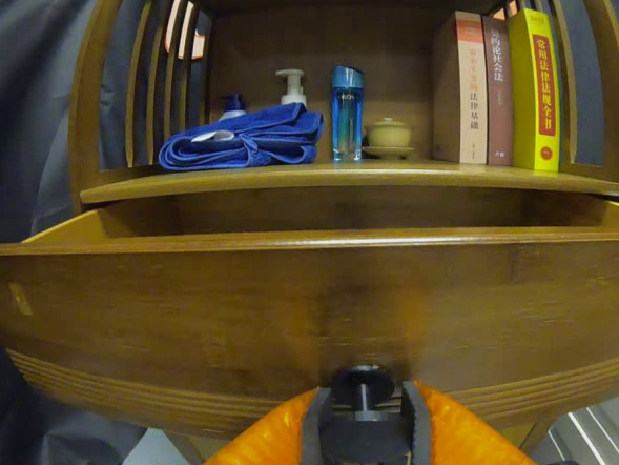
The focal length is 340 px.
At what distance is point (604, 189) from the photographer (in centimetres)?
23.7

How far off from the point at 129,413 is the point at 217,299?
0.126 m

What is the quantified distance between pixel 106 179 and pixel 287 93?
1.201ft

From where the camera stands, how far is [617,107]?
0.213 metres

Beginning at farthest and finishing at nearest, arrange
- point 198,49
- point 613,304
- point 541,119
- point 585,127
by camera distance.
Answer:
point 585,127
point 198,49
point 541,119
point 613,304

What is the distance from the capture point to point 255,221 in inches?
15.55

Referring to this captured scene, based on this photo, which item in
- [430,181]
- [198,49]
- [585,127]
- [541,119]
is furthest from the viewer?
[585,127]

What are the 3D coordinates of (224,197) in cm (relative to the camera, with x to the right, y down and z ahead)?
(-10.1, -4.8, 39.7)

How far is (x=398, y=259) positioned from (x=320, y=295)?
32 mm

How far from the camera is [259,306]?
0.127 m

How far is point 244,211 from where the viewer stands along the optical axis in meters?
0.395

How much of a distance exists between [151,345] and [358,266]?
104 mm

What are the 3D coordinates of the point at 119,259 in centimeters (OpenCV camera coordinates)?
(-7.9, 1.1, 12.7)

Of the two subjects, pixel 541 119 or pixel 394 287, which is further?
pixel 541 119

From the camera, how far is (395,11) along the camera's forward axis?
0.521m

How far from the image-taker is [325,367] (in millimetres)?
134

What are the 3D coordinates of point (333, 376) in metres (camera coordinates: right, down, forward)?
(0.009, 0.070, 0.135)

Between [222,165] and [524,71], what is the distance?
0.412 metres

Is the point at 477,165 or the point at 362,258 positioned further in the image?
the point at 477,165

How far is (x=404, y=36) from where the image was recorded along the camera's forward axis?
53.6 cm

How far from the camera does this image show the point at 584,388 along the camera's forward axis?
0.426ft

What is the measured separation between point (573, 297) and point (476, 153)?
367 mm

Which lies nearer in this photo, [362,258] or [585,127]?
[362,258]
